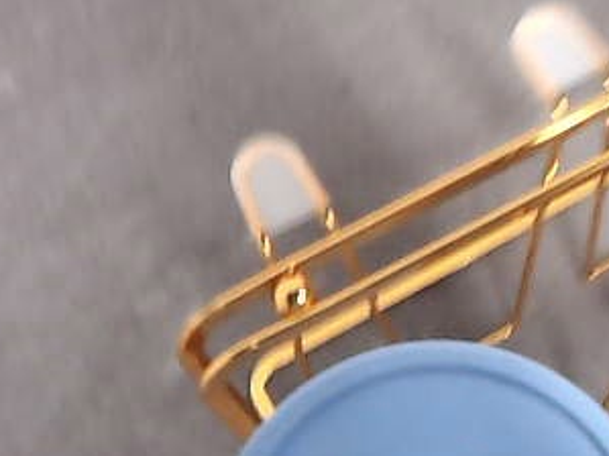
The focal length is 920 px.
How far away does point 108,49 sit from the point where this was shot? No need to be exact. Say it as you would aloud. -> Four hundred fifty-nine millimetres.
Find the depth of point 216,3. No need to be exact. Say it as you would aloud. -> Four hundred sixty-one millimetres.
Is point 251,377 more than 600 millimetres from where the picture was taken? -> No.
Depth of point 392,133 from the viewer? No need to be exact. Say it as you would aloud. -> Four hundred eleven millimetres.
Can you tell how far point 514,400 is from the camera? No need to be exact. Say it as you would aloud. -> One hundred twelve millimetres.
Checking: how far is point 19,381 from point 514,400? No need to be exact. Say it as you would aloud. -> Three hundred twelve millimetres.
I'd like the distance from the camera to point 19,381. No need to be exact. Say it as you would aloud. -> Three hundred eighty-eight millimetres.
Range to point 182,172? No need to be exact. Say it as you would aloud. -> Four hundred twenty-one millimetres.
